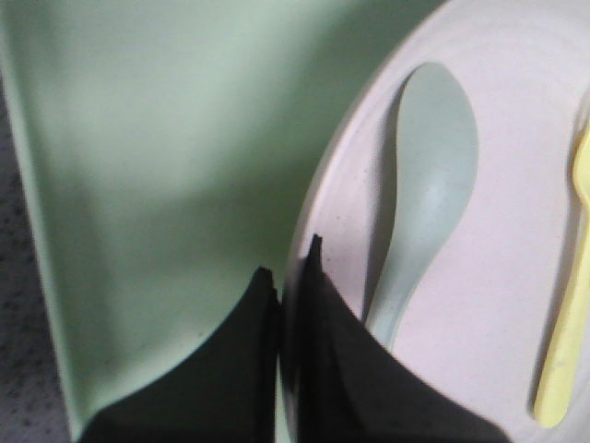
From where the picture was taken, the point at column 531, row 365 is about 21.5 centimetres away.
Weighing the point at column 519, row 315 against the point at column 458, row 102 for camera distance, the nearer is the point at column 458, row 102.
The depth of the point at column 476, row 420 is 6.3 centimetres.
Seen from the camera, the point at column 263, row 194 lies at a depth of 17.2 centimetres.
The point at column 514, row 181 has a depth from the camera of 19.0 centimetres.
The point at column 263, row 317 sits 9.5 centimetres from the camera.
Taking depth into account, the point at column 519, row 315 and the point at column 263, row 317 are 15.7 centimetres apart.
